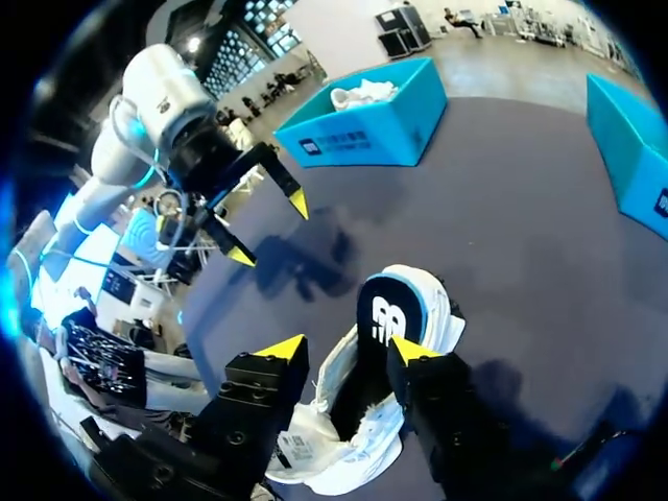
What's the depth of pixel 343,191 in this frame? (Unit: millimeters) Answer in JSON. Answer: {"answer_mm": 448}
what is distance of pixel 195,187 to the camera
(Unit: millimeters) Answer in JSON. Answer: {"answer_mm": 177}
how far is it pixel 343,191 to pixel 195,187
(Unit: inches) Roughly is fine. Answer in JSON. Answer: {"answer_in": 12}
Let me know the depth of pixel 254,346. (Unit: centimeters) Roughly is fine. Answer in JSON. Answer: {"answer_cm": 37}
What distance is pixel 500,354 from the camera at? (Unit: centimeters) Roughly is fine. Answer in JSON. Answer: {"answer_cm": 18}
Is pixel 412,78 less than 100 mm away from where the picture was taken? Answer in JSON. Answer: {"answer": false}
